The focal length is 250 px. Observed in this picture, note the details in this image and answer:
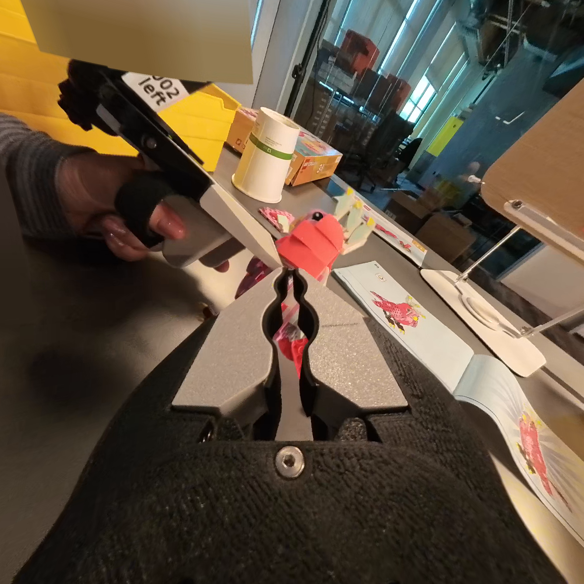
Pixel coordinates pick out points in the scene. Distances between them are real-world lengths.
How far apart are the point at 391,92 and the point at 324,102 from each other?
61.94 inches

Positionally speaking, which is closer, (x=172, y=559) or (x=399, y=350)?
(x=172, y=559)

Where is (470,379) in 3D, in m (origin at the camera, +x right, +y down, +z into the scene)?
(0.207, 0.102, 0.284)

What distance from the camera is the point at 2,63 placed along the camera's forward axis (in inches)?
6.99

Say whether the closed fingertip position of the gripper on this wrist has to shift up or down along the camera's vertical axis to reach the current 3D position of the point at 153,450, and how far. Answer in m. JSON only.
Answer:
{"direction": "down", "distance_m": 0.050}

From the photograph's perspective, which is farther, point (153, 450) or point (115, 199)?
point (115, 199)

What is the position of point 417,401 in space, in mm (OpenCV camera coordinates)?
(34, 29, 66)

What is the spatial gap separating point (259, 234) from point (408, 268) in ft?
1.296

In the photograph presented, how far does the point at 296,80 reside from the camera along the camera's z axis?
2.762ft

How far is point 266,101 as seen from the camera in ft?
10.115

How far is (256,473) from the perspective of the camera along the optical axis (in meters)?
0.048

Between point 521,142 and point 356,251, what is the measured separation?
30.1 centimetres

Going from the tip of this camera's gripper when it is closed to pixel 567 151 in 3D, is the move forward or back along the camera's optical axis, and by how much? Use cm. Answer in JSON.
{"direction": "forward", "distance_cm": 20.4}

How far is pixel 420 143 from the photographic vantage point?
4.747 metres

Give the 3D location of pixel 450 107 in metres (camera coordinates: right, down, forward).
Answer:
(3.020, -3.520, 4.683)

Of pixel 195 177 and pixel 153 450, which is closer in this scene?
pixel 153 450

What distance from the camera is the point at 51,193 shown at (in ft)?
0.492

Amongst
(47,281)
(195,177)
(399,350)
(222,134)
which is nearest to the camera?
(399,350)

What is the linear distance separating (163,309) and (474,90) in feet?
21.464

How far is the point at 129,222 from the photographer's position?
0.496 feet

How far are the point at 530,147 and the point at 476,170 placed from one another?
4.989m

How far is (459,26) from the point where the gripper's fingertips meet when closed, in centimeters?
693.1

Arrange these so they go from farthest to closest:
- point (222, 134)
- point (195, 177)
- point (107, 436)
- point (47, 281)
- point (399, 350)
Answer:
point (222, 134)
point (47, 281)
point (195, 177)
point (399, 350)
point (107, 436)

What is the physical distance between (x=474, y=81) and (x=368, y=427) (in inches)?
262.28

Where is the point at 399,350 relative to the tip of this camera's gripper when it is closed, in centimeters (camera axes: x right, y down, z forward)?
(3.6, 3.3, -7.3)

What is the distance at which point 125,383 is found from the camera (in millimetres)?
149

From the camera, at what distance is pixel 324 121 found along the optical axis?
3.552 m
